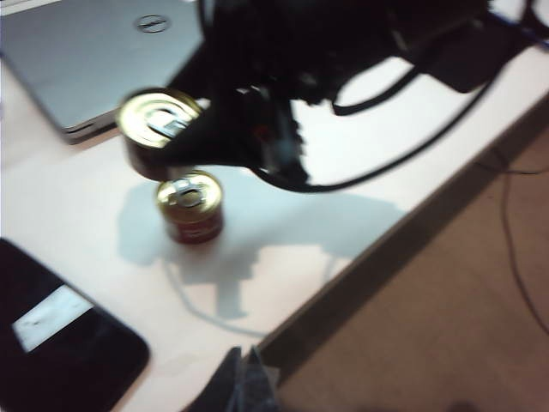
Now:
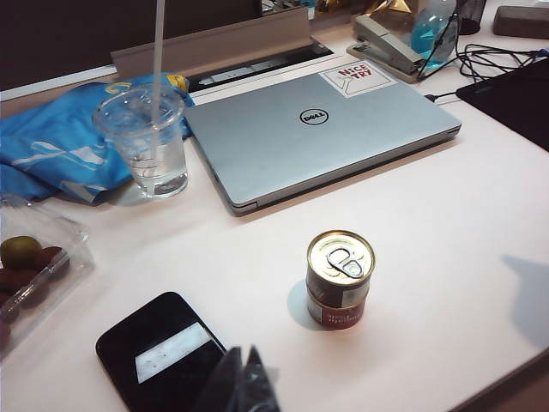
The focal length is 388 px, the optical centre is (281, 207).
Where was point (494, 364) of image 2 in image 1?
[347, 247]
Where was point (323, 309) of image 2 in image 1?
[179, 226]
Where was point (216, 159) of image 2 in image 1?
[34, 79]
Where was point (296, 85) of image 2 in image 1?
out of view
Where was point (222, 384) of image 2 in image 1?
on the gripper
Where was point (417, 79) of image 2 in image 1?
out of view
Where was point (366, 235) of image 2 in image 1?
hidden
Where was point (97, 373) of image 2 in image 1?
out of view
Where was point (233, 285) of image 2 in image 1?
[76, 220]
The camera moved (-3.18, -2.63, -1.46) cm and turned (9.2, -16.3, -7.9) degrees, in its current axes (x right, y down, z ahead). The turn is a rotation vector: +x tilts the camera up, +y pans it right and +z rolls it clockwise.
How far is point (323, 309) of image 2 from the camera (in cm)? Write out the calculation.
Same point in image 1: (179, 226)
Lens distortion: small
Without the rotation = (179, 226) rotated by (-9.2, 16.3, 7.9) degrees = (285, 281)
Parallax in x = 285 - 323 = -38 px
Pixels from centre = 285 - 281 = 4 px
Depth = (focal length * move right - pixels from centre * move ahead) / parallax = (388 * (-3.18) - 4 * (-1.46)) / (-38) = (-1233.84 - (-5.84)) / (-38) = -1228 / (-38) = 32.3 cm
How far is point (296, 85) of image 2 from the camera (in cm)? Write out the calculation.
Same point in image 1: out of view, so can't triangulate
Depth ~ 60.5 cm
